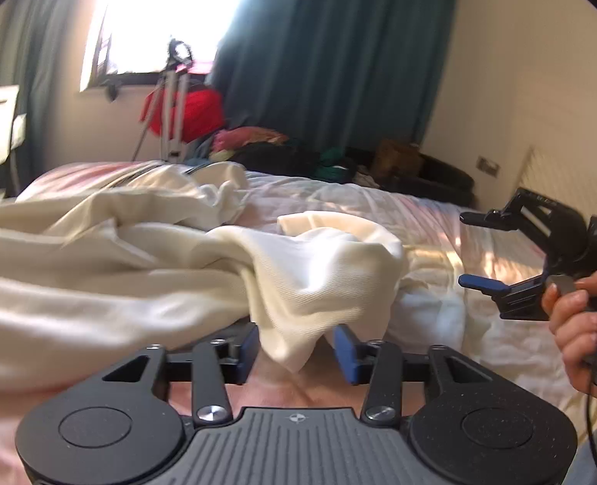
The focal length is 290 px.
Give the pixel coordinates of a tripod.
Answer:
[172,108]

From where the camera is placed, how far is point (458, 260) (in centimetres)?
57.4

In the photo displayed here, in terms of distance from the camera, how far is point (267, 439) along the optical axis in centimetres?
5.0

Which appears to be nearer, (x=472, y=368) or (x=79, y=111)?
(x=472, y=368)

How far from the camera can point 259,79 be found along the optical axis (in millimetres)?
1430

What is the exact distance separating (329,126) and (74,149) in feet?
5.343

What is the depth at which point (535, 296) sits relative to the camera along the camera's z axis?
0.734ft

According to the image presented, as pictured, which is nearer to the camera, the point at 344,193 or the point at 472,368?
the point at 472,368

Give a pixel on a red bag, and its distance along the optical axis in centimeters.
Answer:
(195, 110), 119.0 centimeters

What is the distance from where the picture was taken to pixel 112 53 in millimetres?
1223

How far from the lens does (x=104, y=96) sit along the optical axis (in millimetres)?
1248

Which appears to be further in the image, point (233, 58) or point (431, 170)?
point (431, 170)

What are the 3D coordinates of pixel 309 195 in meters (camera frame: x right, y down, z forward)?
(0.025, -0.108, 0.653)

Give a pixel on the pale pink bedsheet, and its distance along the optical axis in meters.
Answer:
[373,200], 0.727 meters

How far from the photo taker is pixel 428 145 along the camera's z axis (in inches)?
77.88

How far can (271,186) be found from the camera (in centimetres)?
63.0

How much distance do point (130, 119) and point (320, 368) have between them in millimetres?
1730

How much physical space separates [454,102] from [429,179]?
668 mm

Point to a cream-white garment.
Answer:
(141,269)

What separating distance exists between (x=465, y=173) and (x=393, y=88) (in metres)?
0.743

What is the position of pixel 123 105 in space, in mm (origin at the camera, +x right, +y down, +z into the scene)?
(-1011, -823, 1315)
